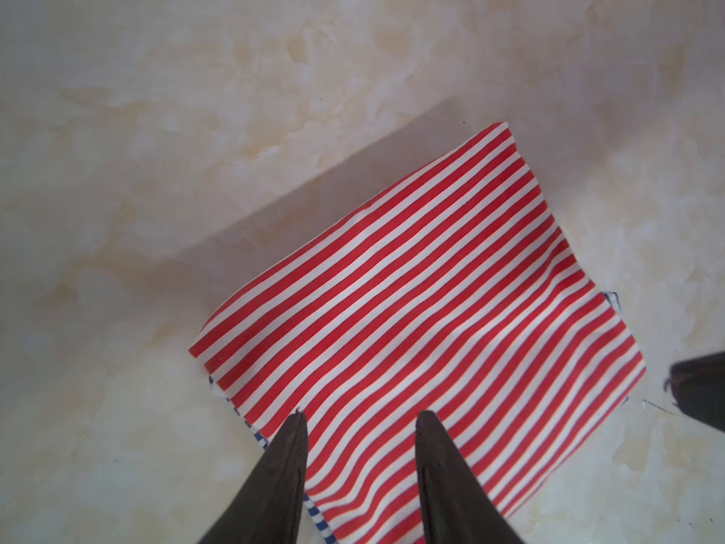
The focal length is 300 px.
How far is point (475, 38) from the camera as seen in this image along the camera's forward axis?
0.240m

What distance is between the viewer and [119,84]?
0.187 meters

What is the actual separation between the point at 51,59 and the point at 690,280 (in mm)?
494

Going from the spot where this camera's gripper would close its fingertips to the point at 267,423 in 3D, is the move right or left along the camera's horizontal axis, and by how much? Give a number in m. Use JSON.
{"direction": "left", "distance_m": 0.047}

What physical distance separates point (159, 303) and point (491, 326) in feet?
0.668

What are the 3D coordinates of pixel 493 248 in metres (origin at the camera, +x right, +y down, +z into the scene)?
(0.082, -0.014, 0.193)

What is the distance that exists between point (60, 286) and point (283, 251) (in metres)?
0.128

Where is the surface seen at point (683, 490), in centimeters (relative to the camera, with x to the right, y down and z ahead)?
(24.7, 15.7, 24.3)

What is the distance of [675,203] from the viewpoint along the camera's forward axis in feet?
0.870

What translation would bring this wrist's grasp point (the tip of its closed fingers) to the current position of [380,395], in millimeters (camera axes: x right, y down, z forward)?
(13, 19, 84)

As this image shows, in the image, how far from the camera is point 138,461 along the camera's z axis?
173mm

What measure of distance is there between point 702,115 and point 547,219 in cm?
23.1

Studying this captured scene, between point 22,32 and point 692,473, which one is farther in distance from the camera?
point 692,473

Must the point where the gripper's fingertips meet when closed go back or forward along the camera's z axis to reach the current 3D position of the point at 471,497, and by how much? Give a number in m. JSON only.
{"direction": "back", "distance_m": 0.031}

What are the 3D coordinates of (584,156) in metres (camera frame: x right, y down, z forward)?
(0.182, -0.089, 0.251)

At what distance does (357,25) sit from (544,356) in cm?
25.1

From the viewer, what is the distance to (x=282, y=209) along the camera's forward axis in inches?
7.91

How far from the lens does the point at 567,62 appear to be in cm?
25.6

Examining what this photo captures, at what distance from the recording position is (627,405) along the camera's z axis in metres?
0.240

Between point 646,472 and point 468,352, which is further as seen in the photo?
point 646,472

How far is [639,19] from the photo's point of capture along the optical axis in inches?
10.83

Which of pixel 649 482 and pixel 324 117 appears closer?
pixel 324 117

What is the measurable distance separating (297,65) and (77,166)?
5.99 inches

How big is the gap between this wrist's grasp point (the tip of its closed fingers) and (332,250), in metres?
0.096

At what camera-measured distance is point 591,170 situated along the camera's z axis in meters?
0.251
